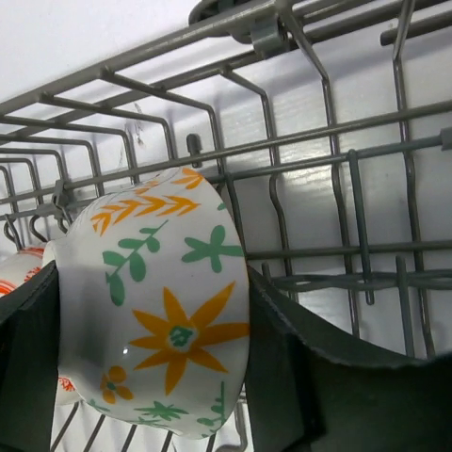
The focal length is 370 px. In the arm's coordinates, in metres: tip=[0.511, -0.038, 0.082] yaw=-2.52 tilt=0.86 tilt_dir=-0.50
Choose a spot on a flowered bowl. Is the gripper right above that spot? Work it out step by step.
Flowered bowl: pixel (151, 266)
Spot straight below the gripper: (159, 272)
Gap right in the picture ≈ 0.017 m (measured parallel to the ground, though from here the point appears left of the landing spot)
Gap up in the picture ≈ 0.011 m
Picture right, in the arm's axes = (cos(yaw), sin(yaw)) = (cos(-2.52), sin(-2.52)) = (-0.813, -0.582)
Picture up, in the arm's axes = (-sin(yaw), cos(yaw)) = (0.582, -0.813)
Move = gap right × picture right + gap up × picture up = 0.017 × (-0.813, -0.582) + 0.011 × (0.582, -0.813) = (-0.007, -0.019) m
Goal = tip + move = (0.511, -0.038) + (-0.007, -0.019) = (0.504, -0.057) m
Length of the move = √((-0.007)² + (-0.019)²) = 0.02025 m
Lined up (within 0.02 m)? 0.02025 ≥ 0.02, so no
